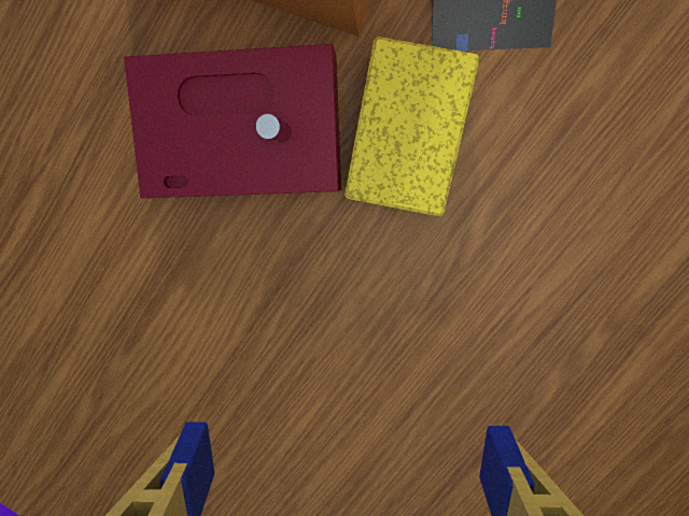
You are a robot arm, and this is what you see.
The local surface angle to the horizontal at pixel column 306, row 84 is 0°.
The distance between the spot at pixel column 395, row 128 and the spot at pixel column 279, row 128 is 0.068 meters.
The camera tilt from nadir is 11°.
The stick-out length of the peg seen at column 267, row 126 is 0.036 meters.
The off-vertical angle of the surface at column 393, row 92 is 90°.
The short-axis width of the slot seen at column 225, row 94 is 0.024 meters.
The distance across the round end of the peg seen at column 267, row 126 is 0.013 meters.
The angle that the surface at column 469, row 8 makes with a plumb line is 79°.
